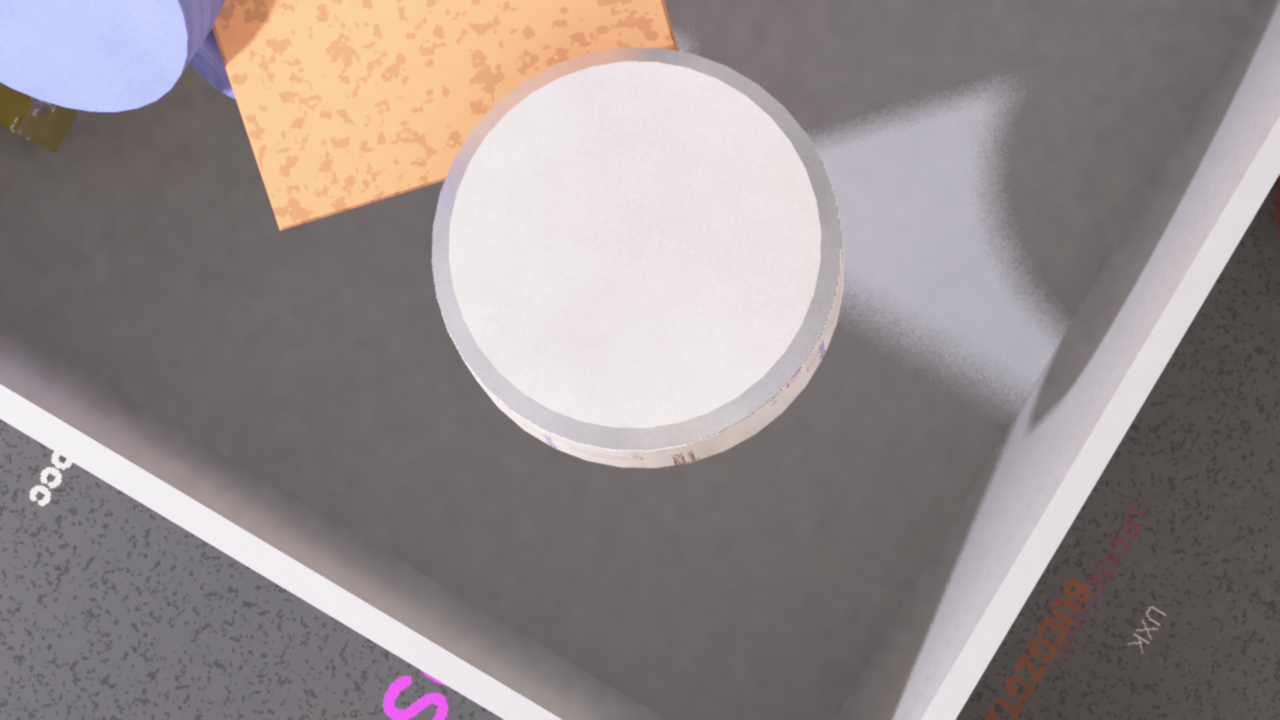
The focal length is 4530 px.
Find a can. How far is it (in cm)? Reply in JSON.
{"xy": [639, 257], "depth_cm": 93.2}
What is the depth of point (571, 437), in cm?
93.0
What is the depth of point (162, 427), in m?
1.079
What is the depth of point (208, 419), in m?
1.116
